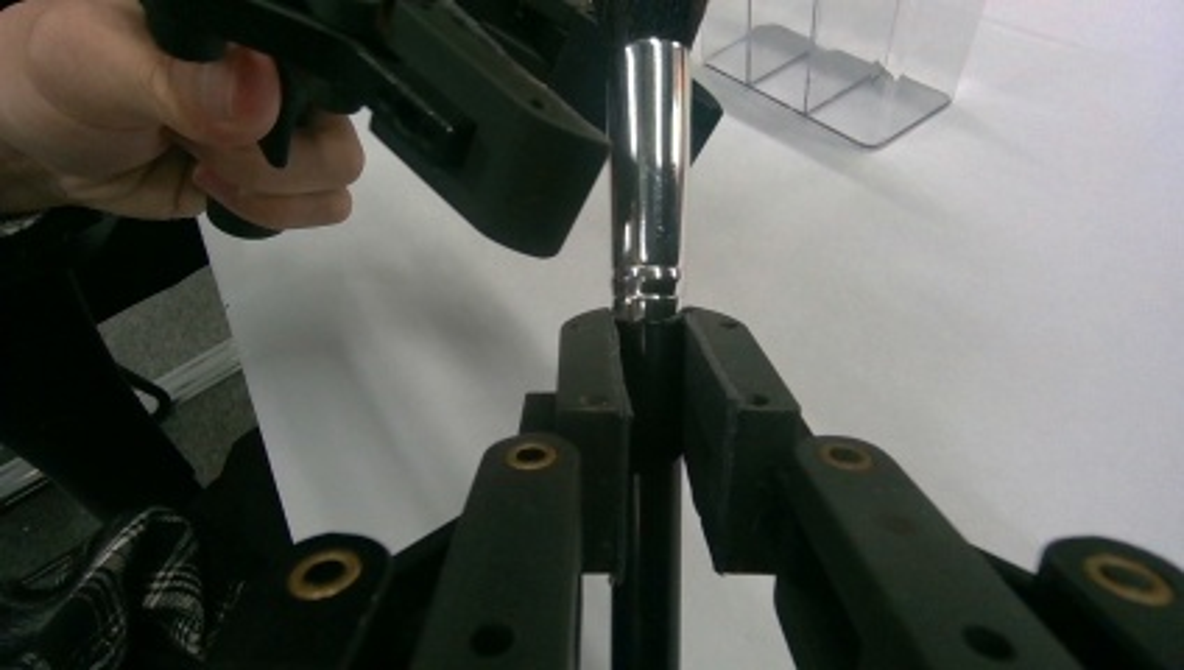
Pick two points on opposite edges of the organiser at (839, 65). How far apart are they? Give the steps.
True span ~ 12.0 cm
Opposite edges: (719, 73), (959, 73)
Span in the image = 959 - 719 = 240 px
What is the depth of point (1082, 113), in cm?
27.5
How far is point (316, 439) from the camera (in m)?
0.24
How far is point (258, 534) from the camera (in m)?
0.31
